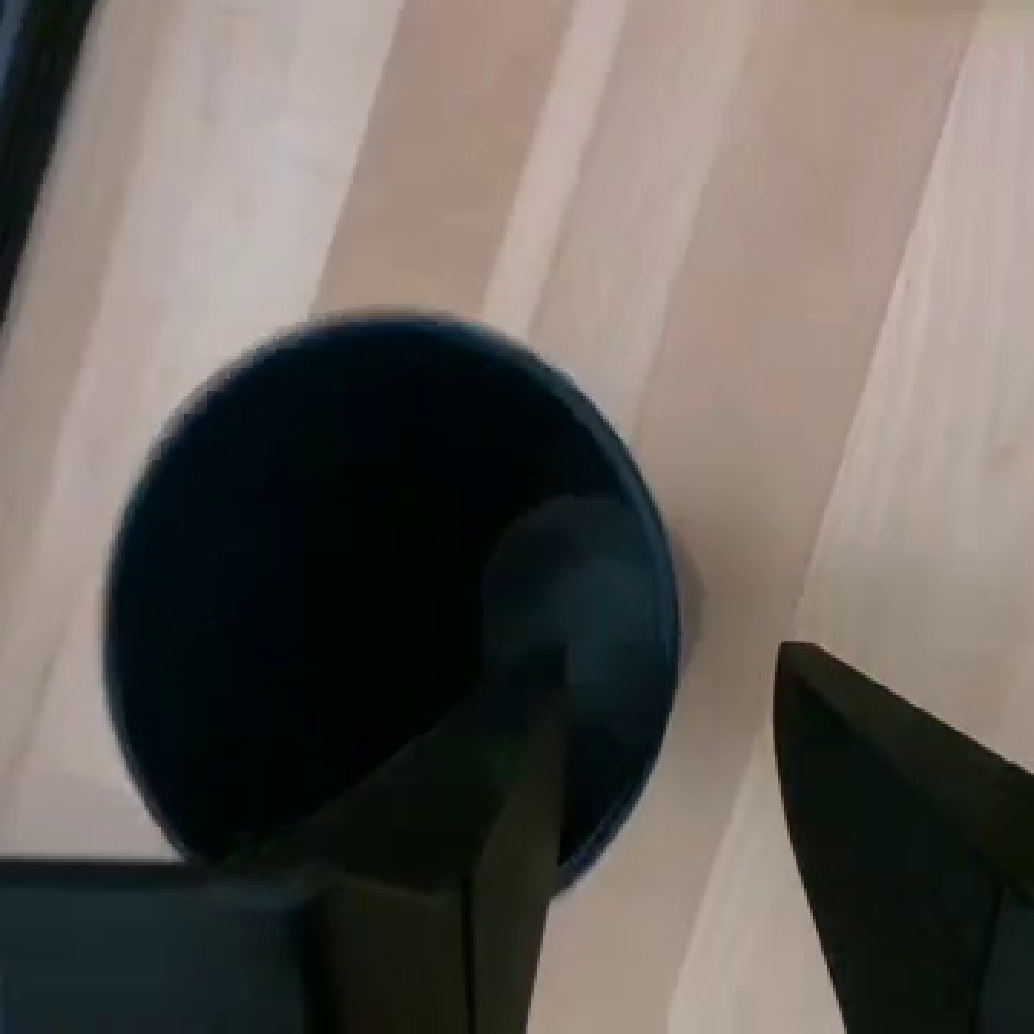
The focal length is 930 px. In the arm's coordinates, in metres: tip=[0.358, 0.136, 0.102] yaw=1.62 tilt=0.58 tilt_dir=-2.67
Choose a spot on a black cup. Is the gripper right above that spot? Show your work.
Black cup: at (374, 446)
Where the gripper would land: (752, 687)
Error right in the image ≈ -0.052 m
Error up in the image ≈ 0.040 m
Image right, in the arm's axes = (cos(yaw), sin(yaw)) = (cos(1.62), sin(1.62)) = (-0.049, 0.999)
Image up, in the arm's axes = (-sin(yaw), cos(yaw)) = (-0.999, -0.049)
Move = error right × image right + error up × image up = -0.052 × (-0.049, 0.999) + 0.040 × (-0.999, -0.049) = (-0.037, -0.054) m
Goal = tip + move = (0.358, 0.136) + (-0.037, -0.054) = (0.321, 0.082) m
Distance to move = √((-0.037)² + (-0.054)²) = 0.065 m
Lined up (within 0.02 m)? 0.065 ≥ 0.02, so no
